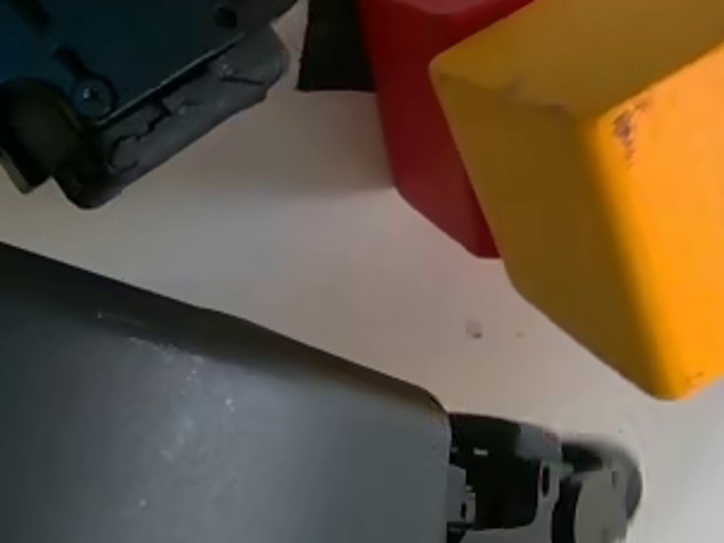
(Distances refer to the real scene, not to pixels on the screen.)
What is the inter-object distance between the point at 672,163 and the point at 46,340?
0.090 m

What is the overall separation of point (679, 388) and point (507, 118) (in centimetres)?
4.8

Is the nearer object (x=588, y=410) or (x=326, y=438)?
(x=326, y=438)

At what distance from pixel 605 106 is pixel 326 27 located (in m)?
0.094

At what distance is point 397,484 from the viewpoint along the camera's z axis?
0.091m

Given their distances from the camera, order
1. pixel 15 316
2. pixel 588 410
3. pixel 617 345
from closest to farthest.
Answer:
pixel 15 316, pixel 617 345, pixel 588 410

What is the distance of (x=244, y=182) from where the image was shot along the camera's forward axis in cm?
20.7

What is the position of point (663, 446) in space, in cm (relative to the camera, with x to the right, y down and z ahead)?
(8.8, 5.0, 28.0)

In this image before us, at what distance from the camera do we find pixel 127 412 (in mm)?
66

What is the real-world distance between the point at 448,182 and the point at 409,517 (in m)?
0.102

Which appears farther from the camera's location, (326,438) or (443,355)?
(443,355)

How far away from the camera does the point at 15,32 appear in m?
0.078

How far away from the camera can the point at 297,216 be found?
214 millimetres

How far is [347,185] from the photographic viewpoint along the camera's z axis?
215 mm

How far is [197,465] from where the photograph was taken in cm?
7.1

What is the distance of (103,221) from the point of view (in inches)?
7.83

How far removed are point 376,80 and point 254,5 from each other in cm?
11.4

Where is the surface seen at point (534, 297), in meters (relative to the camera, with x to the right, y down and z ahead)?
(0.029, 0.004, 0.163)

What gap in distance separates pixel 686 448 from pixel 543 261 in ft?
0.516

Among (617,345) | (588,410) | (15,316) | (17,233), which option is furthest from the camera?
(588,410)

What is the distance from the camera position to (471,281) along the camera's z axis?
236 mm

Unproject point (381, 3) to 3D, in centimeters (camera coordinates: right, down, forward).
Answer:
(0.4, -5.4, 18.4)
